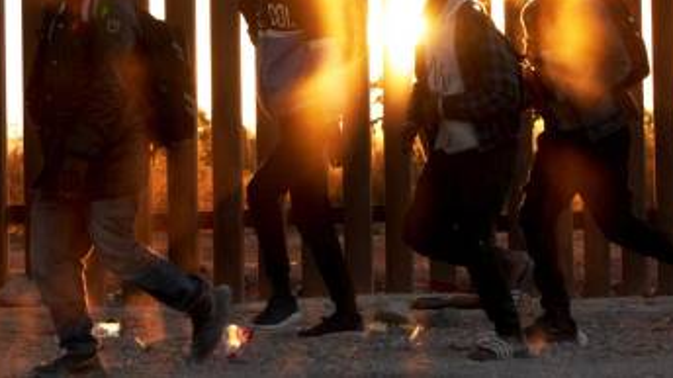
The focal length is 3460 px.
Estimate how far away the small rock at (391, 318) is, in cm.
1304.7
